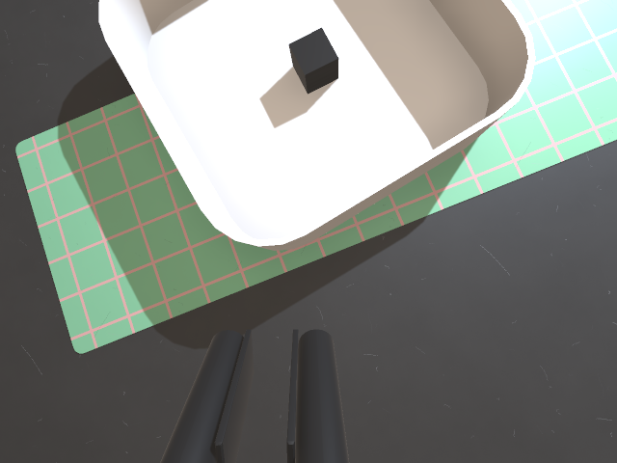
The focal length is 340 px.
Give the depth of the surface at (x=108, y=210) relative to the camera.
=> 29.9 centimetres
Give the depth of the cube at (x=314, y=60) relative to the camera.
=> 26.5 centimetres
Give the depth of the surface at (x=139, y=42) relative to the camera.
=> 29.7 centimetres
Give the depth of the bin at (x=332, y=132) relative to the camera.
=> 28.9 centimetres
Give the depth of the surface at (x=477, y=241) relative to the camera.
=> 27.4 centimetres
